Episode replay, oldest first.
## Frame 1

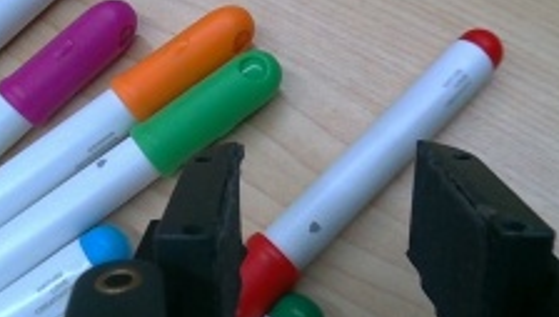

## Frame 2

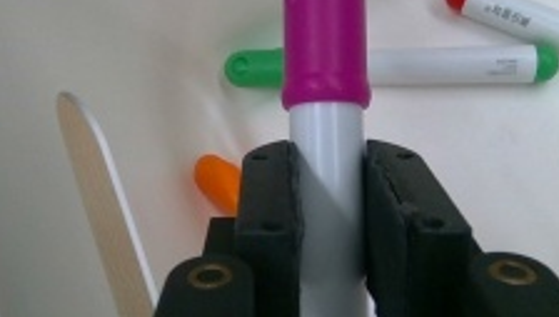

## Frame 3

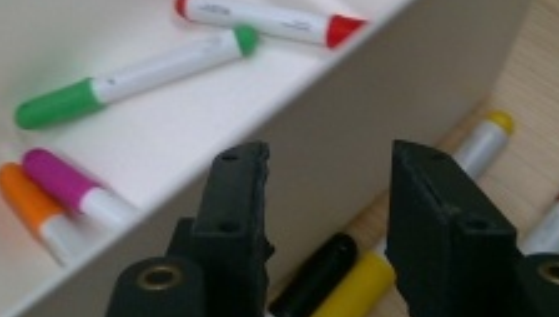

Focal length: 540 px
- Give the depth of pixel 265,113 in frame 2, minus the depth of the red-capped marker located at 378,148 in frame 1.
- 8.4 cm.
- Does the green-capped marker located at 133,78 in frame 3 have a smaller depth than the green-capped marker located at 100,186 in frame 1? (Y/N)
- N.
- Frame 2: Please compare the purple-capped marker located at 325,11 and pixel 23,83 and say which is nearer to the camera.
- The purple-capped marker located at 325,11.
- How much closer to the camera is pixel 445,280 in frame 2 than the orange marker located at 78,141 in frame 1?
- 7.9 cm.
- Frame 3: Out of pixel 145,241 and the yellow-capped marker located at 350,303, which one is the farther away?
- The yellow-capped marker located at 350,303.
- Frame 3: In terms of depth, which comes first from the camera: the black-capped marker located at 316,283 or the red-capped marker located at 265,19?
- The black-capped marker.
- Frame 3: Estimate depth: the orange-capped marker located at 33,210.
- 25.5 cm.
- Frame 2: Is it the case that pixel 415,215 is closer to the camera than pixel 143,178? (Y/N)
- Y.
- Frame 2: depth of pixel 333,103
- 9.8 cm.
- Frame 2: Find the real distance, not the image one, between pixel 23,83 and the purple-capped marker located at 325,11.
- 7.8 cm.
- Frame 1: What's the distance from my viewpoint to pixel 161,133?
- 15.2 cm.
